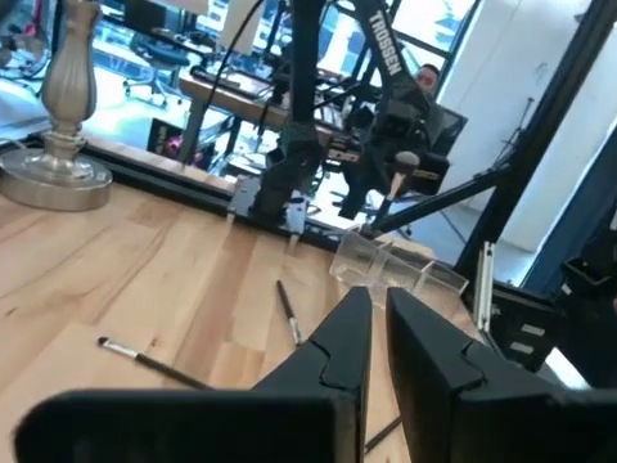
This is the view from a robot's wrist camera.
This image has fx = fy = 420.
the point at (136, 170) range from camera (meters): 0.728
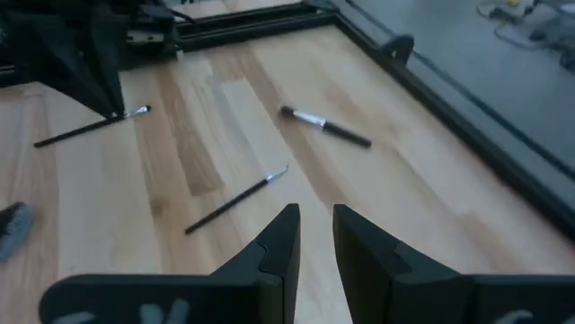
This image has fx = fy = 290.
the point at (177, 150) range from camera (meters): 0.369
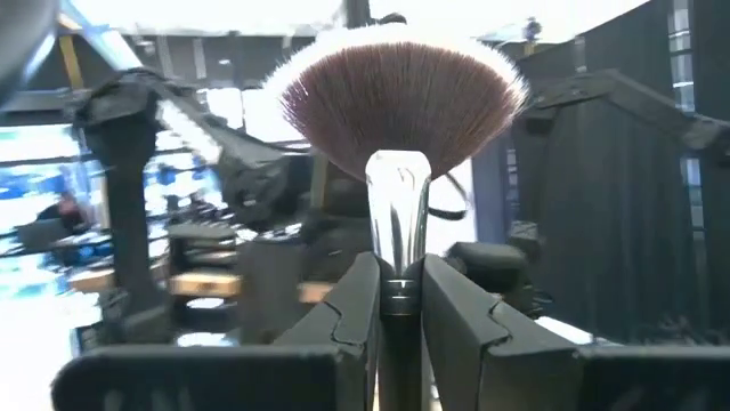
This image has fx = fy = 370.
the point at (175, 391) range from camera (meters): 0.036
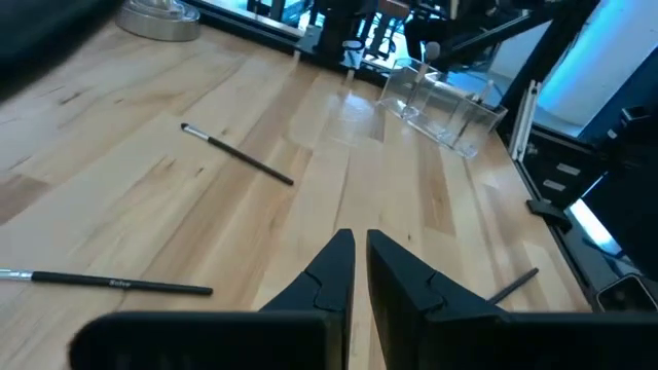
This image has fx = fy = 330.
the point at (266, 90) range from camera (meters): 0.495
